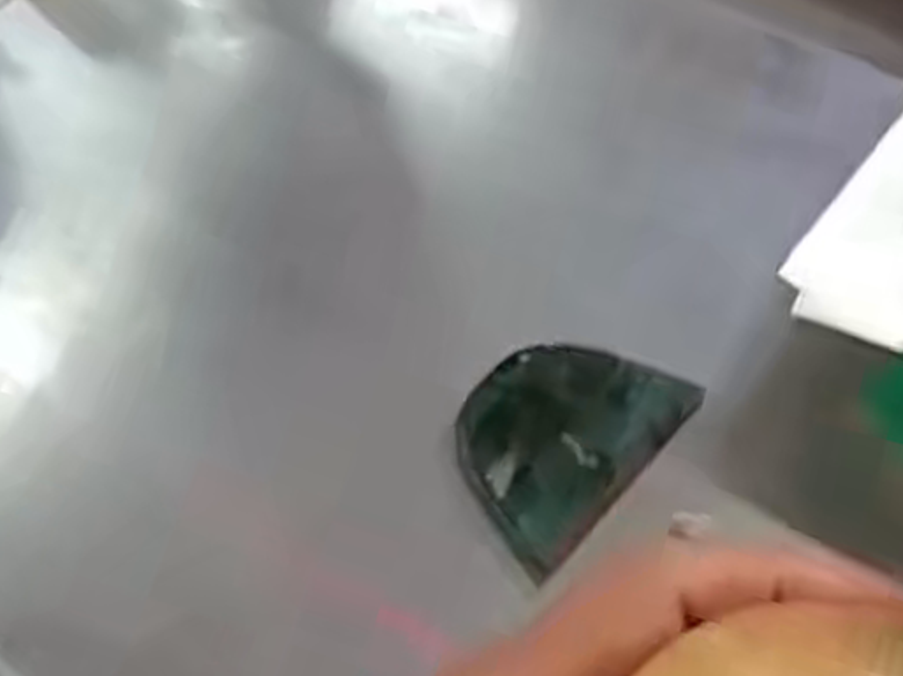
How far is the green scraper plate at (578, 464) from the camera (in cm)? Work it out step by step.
Endpoints: (699, 386), (530, 579)
True size ≈ 8.2 cm
Size in pixels = √((699 − 530)² + (579 − 386)²) = 257 px
Focal length ≈ 1360 px
Depth = focal length × true size / size in pixels = 1360 × 8.2 / 257 = 43.4 cm
